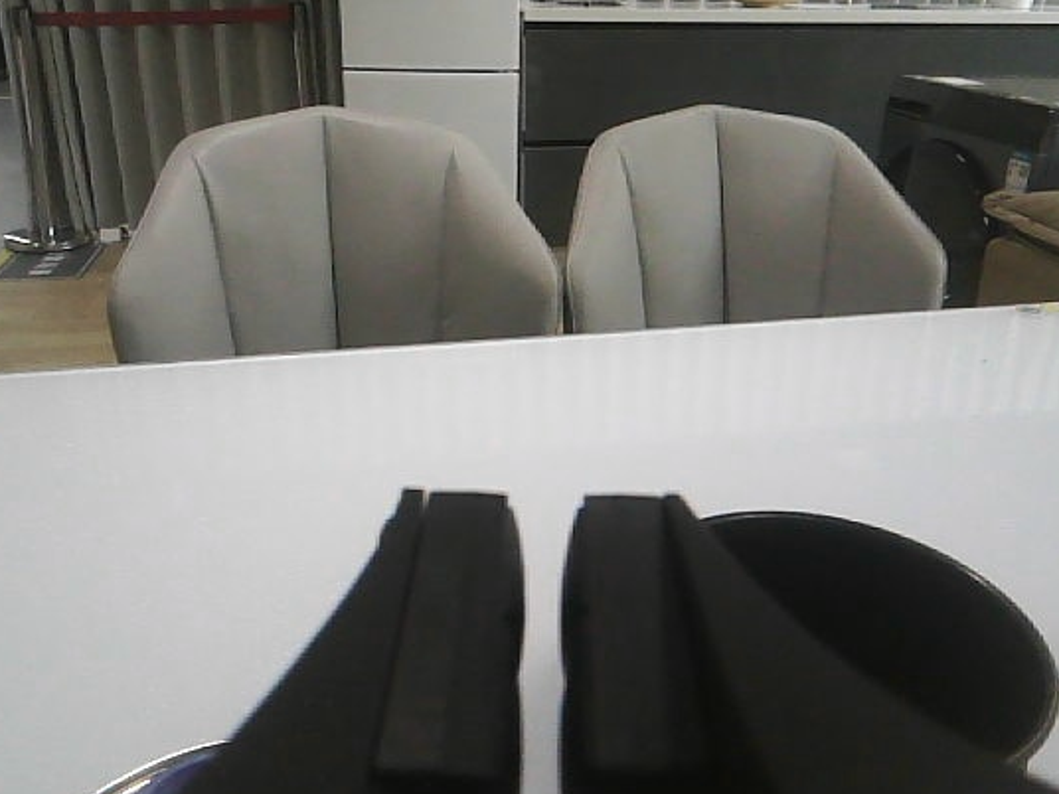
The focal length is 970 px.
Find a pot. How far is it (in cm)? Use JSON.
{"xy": [897, 631], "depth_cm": 43.8}
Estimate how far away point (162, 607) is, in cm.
53.5
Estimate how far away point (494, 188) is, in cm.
113.5
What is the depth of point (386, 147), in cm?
114.1
